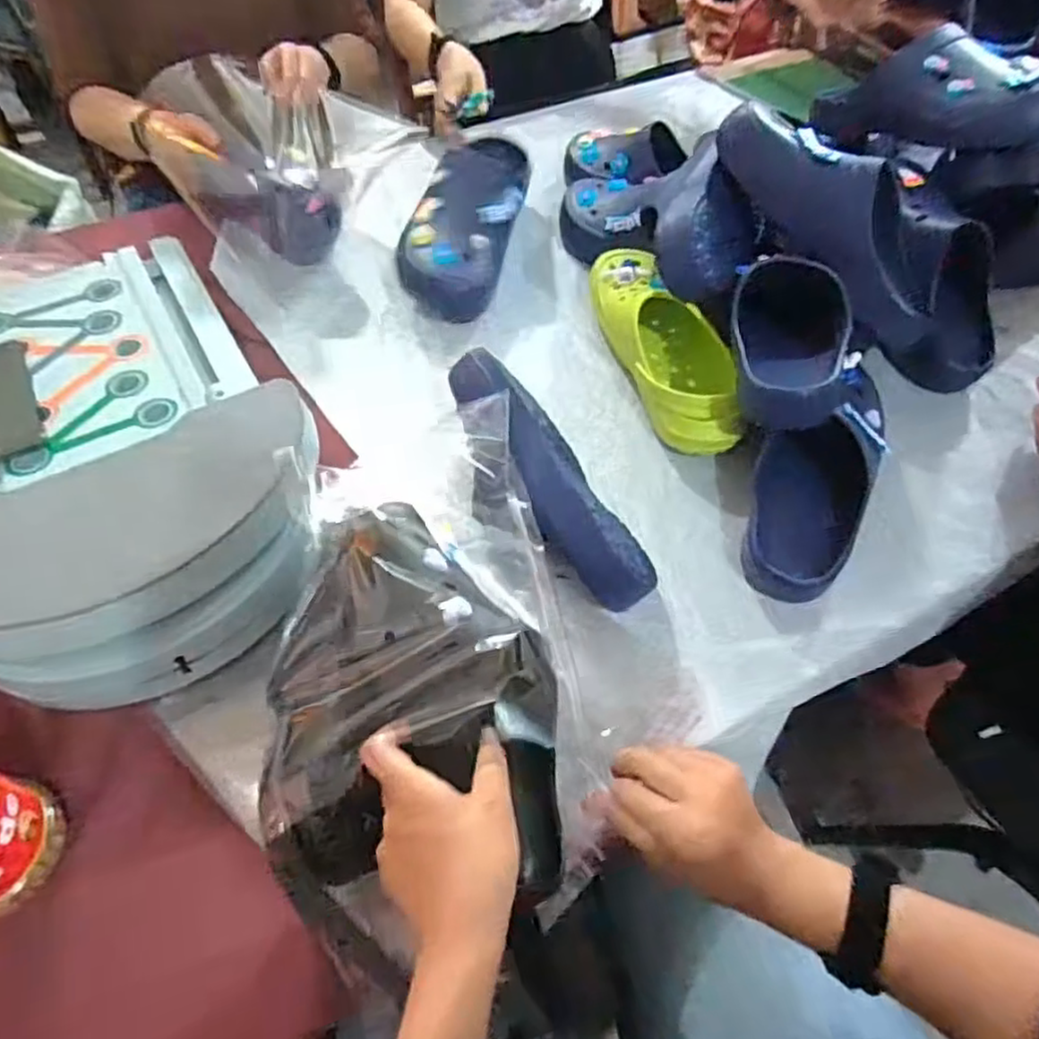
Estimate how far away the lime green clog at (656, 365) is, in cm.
75.0
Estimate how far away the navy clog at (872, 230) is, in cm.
72.8
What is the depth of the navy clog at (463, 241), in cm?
85.3
